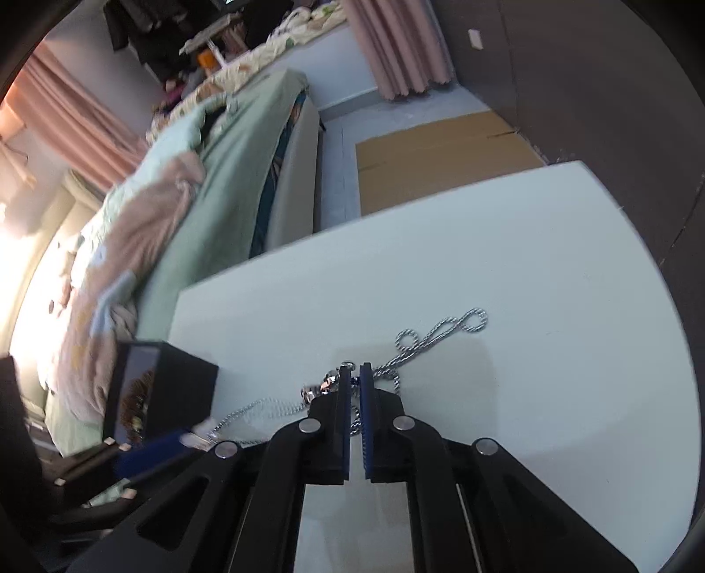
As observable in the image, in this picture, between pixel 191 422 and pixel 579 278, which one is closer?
pixel 579 278

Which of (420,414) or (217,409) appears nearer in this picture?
(420,414)

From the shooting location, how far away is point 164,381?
157 millimetres

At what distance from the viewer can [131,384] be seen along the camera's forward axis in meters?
0.198

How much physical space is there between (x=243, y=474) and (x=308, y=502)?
0.101 meters

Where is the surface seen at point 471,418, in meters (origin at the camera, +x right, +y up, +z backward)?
(0.062, -0.060, -0.122)

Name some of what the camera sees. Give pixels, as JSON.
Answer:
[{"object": "silver chain", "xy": [436, 337]}]

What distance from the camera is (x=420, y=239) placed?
0.184 meters

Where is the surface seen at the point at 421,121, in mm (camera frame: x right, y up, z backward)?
(325, 856, -1048)

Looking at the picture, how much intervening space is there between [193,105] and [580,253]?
1.943m

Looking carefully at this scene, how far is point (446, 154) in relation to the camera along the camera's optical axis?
87.4cm

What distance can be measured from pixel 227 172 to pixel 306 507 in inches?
22.45

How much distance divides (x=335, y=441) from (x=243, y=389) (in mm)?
138

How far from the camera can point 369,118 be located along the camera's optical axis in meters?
1.238

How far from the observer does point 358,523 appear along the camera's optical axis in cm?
11.5

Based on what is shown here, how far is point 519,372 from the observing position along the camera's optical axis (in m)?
0.120

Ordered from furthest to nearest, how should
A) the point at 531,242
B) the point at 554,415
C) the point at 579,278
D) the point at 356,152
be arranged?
1. the point at 356,152
2. the point at 531,242
3. the point at 579,278
4. the point at 554,415

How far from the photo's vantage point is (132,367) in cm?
20.5
